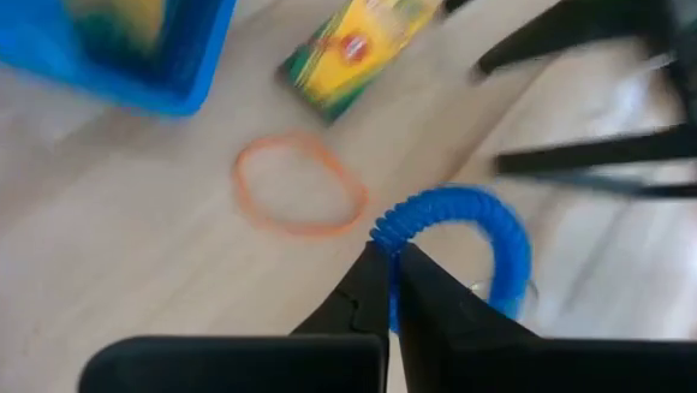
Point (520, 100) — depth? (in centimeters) 26.9 centimeters
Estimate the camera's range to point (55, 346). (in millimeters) 148 millimeters
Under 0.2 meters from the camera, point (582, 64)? no
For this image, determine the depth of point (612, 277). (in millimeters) 315 millimeters
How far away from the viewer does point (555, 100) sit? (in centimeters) 28.8 centimeters
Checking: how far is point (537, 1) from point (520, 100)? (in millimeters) 80 millimeters
